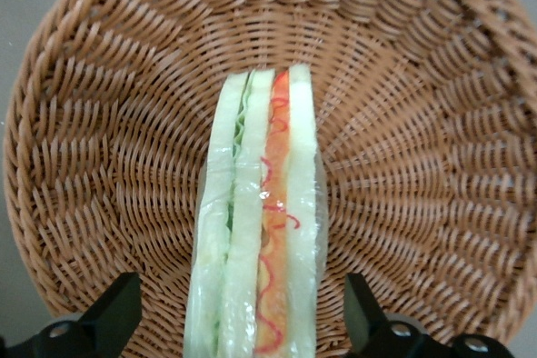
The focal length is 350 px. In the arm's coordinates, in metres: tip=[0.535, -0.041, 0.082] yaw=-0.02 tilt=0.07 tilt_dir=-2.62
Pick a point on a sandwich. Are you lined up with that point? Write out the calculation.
Sandwich: at (255, 243)
Spot straight below the gripper: (245, 279)
Gap right in the picture ≈ 0.007 m
Gap up in the picture ≈ 0.026 m
Picture right, in the arm's axes = (cos(yaw), sin(yaw)) = (cos(-0.02), sin(-0.02)) = (1.000, -0.020)
Picture up, in the arm's axes = (-sin(yaw), cos(yaw)) = (0.020, 1.000)
Move = gap right · picture right + gap up · picture up = 0.007 · (1.000, -0.020) + 0.026 · (0.020, 1.000) = (0.008, 0.026) m
Target = tip + move = (0.535, -0.041) + (0.008, 0.026) = (0.543, -0.015) m
Distance to move = √(0.008² + 0.026²) = 0.027 m
Lined up (within 0.02 m)? 0.027 ≥ 0.02, so no
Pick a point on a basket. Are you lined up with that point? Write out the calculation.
Basket: at (414, 125)
Spot straight below the gripper: (245, 279)
Gap right in the picture ≈ 0.095 m
Gap up in the picture ≈ 0.065 m
Picture right, in the arm's axes = (cos(yaw), sin(yaw)) = (cos(-0.02), sin(-0.02)) = (1.000, -0.020)
Picture up, in the arm's axes = (-sin(yaw), cos(yaw)) = (0.020, 1.000)
Move = gap right · picture right + gap up · picture up = 0.095 · (1.000, -0.020) + 0.065 · (0.020, 1.000) = (0.096, 0.063) m
Target = tip + move = (0.535, -0.041) + (0.096, 0.063) = (0.631, 0.022) m
Distance to move = √(0.096² + 0.063²) = 0.115 m
Lined up (within 0.02 m)? 0.115 ≥ 0.02, so no
